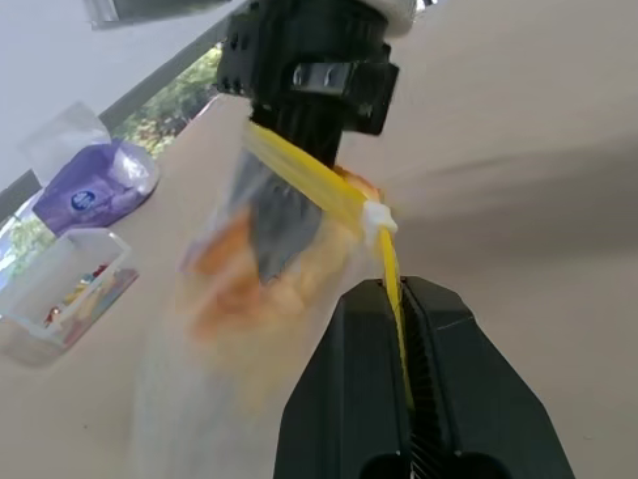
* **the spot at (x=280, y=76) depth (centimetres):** 16.8
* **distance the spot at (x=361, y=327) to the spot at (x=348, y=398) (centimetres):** 1.4
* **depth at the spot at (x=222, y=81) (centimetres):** 19.1
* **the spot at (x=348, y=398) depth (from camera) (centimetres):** 6.4
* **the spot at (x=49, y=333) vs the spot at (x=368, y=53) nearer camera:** spot at (x=368, y=53)
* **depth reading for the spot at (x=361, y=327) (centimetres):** 7.6
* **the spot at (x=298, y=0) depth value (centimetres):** 15.8
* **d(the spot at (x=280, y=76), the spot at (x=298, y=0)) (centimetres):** 2.3
